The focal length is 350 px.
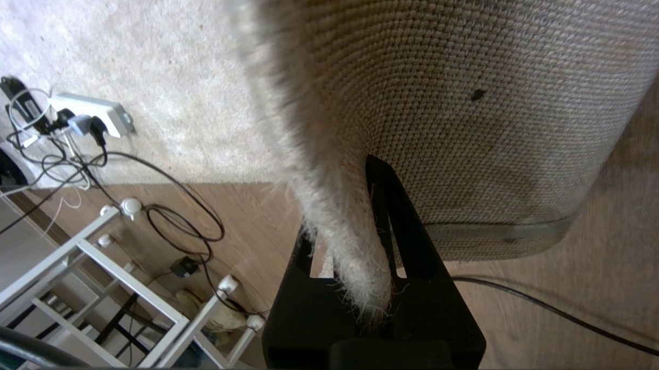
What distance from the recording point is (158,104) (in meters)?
0.557

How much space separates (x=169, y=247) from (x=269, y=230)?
21.12 inches

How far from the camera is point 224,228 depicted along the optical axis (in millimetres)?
747

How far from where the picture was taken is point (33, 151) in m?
1.000

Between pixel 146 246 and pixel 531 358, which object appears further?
pixel 146 246

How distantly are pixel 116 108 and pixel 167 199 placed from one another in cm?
24.6

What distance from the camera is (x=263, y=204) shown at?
597 millimetres

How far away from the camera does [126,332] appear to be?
1.669 metres

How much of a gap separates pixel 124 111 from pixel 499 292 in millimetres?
675

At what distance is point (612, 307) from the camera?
1.301ft

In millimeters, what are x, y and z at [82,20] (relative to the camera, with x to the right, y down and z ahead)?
(-366, -244, 510)

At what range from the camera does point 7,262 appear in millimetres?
1529

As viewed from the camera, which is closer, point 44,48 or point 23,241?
point 44,48

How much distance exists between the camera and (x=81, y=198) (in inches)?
43.63

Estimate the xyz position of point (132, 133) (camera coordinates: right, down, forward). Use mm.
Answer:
(-379, -99, 662)

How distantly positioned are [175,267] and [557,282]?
3.163 feet

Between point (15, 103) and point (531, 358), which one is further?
point (15, 103)
